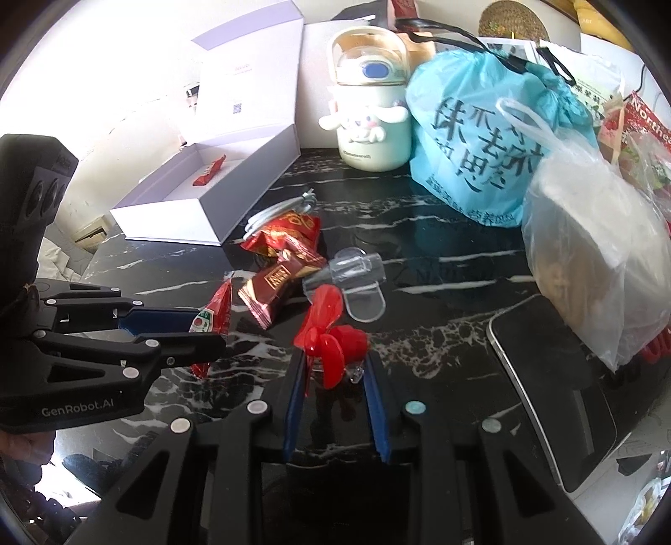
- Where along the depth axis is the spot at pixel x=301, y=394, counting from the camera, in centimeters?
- That's 9.6 centimeters.
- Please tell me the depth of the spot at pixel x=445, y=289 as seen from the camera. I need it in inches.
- It's roughly 7.3 inches from the lens.
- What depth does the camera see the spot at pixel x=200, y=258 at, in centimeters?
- 24.3 centimeters from the camera.
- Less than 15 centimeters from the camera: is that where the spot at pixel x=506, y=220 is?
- no
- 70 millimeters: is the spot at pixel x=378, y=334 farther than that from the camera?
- yes
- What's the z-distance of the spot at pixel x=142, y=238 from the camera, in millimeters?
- Around 291 millimeters.
